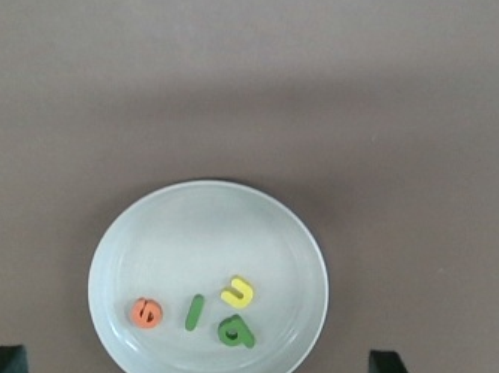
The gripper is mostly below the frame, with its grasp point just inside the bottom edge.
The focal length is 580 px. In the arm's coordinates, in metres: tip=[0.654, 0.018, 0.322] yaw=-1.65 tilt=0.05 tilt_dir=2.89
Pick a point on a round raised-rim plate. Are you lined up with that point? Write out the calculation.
Round raised-rim plate: pixel (188, 237)
Spot straight below the gripper: (227, 159)
Offset right in the image ≈ -0.034 m
Offset up in the image ≈ -0.067 m
Image right, in the arm's axes = (cos(yaw), sin(yaw)) = (cos(-1.65), sin(-1.65)) = (-0.079, -0.997)
Image up, in the arm's axes = (-sin(yaw), cos(yaw)) = (0.997, -0.079)
Move = offset right · image right + offset up · image up = -0.034 · (-0.079, -0.997) + (-0.067) · (0.997, -0.079) = (-0.064, 0.039) m
New position = tip + move = (0.654, 0.018) + (-0.064, 0.039) = (0.590, 0.057) m
Distance to move = √((-0.064)² + 0.039²) = 0.075 m
Lined up (within 0.02 m)? 0.075 ≥ 0.02, so no
